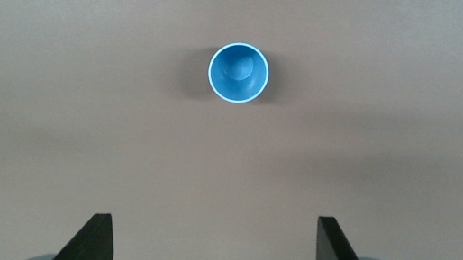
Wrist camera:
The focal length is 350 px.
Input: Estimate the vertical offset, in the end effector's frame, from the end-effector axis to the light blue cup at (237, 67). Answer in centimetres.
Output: 6.0 cm up.
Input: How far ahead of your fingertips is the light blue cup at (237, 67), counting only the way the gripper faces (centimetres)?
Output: About 40.4 cm.
